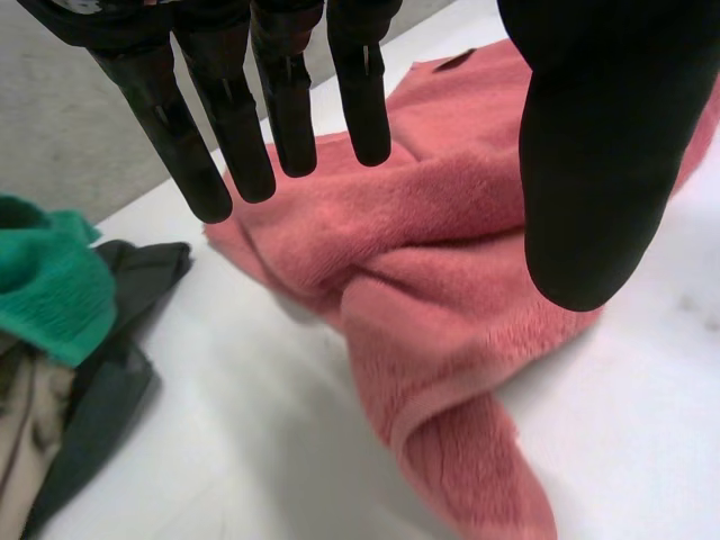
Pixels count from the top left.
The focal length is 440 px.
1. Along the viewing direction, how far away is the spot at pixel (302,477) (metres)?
0.211 m
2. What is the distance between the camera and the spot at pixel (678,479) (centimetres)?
16.5 cm
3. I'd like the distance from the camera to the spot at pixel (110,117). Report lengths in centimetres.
60.7 cm
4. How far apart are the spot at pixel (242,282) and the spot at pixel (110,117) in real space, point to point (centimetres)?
42.0 cm
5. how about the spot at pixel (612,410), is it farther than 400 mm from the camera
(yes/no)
No
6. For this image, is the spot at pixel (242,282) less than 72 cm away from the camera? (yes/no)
Yes
